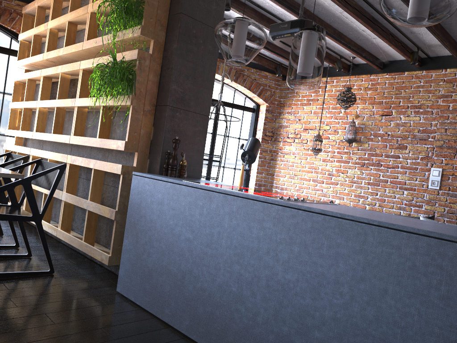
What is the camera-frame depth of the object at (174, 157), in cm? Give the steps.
Edges: (176, 137), (172, 176)
Actual span parallel to the image plane ≈ 27.9 cm
Span in the image = √((176 − 172)² + (176 − 137)²) = 39 px
Focal length ≈ 400 px
Distance = focal length × actual span ÷ span in the image = 400 × 27.9 ÷ 39 = 286.2 cm
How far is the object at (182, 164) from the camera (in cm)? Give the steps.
Edges: (182, 151), (182, 178)
Actual span parallel to the image plane ≈ 19.1 cm
Span in the image = 178 − 151 = 27 px
Distance = focal length × actual span ÷ span in the image = 400 × 19.1 ÷ 27 = 283.0 cm
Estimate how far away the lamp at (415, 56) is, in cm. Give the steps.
Edges: (418, 48), (417, 64)
Actual span parallel to the image plane ≈ 19.1 cm
Span in the image = √((418 − 417)² + (64 − 48)²) = 16 px
Distance = focal length × actual span ÷ span in the image = 400 × 19.1 ÷ 16 = 477.5 cm
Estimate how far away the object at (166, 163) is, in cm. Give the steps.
Edges: (168, 150), (165, 175)
Actual span parallel to the image plane ≈ 18.3 cm
Span in the image = √((168 − 165)² + (175 − 150)²) = 25 px
Distance = focal length × actual span ÷ span in the image = 400 × 18.3 ÷ 25 = 292.8 cm
